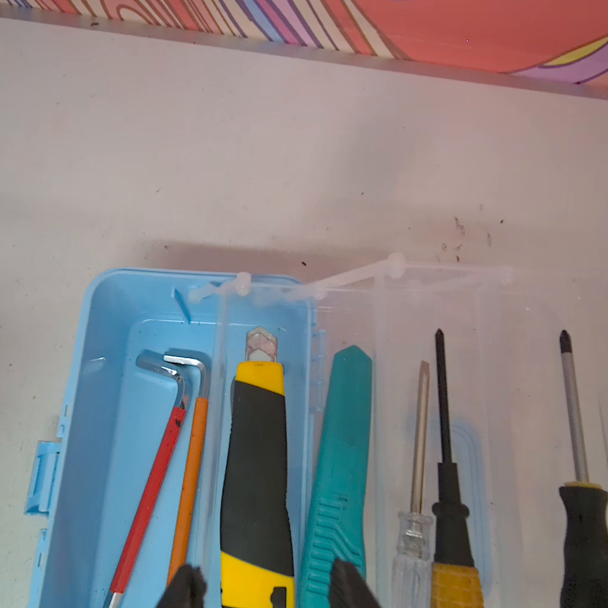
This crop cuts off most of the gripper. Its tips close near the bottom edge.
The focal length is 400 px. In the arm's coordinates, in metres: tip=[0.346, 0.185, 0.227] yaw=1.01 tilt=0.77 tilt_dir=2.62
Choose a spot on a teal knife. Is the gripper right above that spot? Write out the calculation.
Teal knife: at (337, 472)
Spot straight below the gripper: (262, 533)
Gap right in the picture ≈ 0.041 m
Gap up in the picture ≈ 0.029 m
Picture right, in the arm's axes = (cos(yaw), sin(yaw)) = (cos(1.01), sin(1.01)) = (0.532, 0.847)
Picture up, in the arm's axes = (-sin(yaw), cos(yaw)) = (-0.847, 0.532)
Move = gap right × picture right + gap up × picture up = 0.041 × (0.532, 0.847) + 0.029 × (-0.847, 0.532) = (-0.003, 0.050) m
Target = tip + move = (0.346, 0.185) + (-0.003, 0.050) = (0.343, 0.235) m
Distance to move = √((-0.003)² + 0.050²) = 0.050 m
Lined up (within 0.02 m)? 0.050 ≥ 0.02, so no
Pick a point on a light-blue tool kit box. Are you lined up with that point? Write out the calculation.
Light-blue tool kit box: at (112, 434)
Spot straight below the gripper: (262, 533)
Gap right in the picture ≈ -0.118 m
Gap up in the picture ≈ 0.060 m
Picture right, in the arm's axes = (cos(yaw), sin(yaw)) = (cos(1.01), sin(1.01)) = (0.532, 0.847)
Picture up, in the arm's axes = (-sin(yaw), cos(yaw)) = (-0.847, 0.532)
Move = gap right × picture right + gap up × picture up = -0.118 × (0.532, 0.847) + 0.060 × (-0.847, 0.532) = (-0.114, -0.068) m
Target = tip + move = (0.346, 0.185) + (-0.114, -0.068) = (0.232, 0.117) m
Distance to move = √((-0.114)² + (-0.068)²) = 0.133 m
Lined up (within 0.02 m)? 0.133 ≥ 0.02, so no
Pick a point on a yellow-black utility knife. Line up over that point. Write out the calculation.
Yellow-black utility knife: at (257, 496)
Spot straight below the gripper: (262, 533)
Gap right in the picture ≈ -0.003 m
Gap up in the picture ≈ 0.017 m
Picture right, in the arm's axes = (cos(yaw), sin(yaw)) = (cos(1.01), sin(1.01)) = (0.532, 0.847)
Picture up, in the arm's axes = (-sin(yaw), cos(yaw)) = (-0.847, 0.532)
Move = gap right × picture right + gap up × picture up = -0.003 × (0.532, 0.847) + 0.017 × (-0.847, 0.532) = (-0.016, 0.007) m
Target = tip + move = (0.346, 0.185) + (-0.016, 0.007) = (0.330, 0.192) m
Distance to move = √((-0.016)² + 0.007²) = 0.017 m
Lined up already (within 0.02 m)? 0.017 < 0.02, so yes
